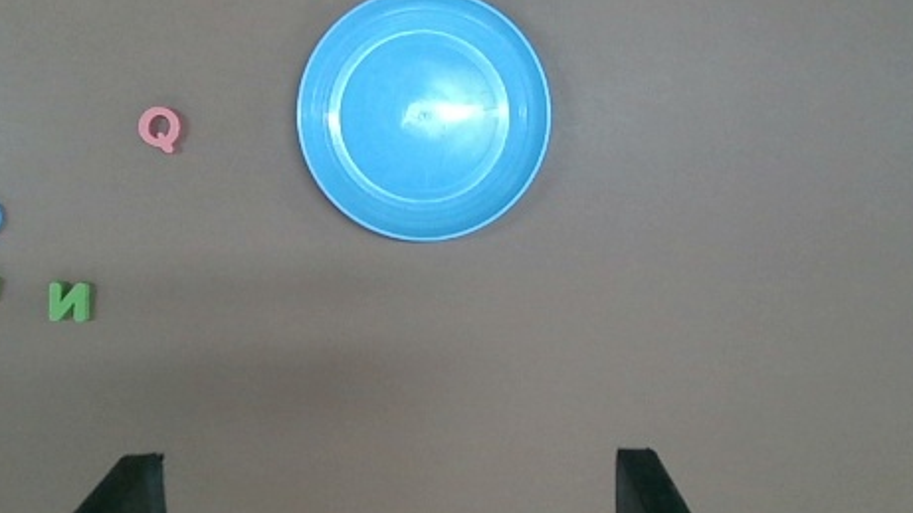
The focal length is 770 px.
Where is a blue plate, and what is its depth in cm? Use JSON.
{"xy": [424, 94], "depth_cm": 61.5}
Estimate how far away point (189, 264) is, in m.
0.620
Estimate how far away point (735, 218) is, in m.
0.628
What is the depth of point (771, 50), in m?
0.628
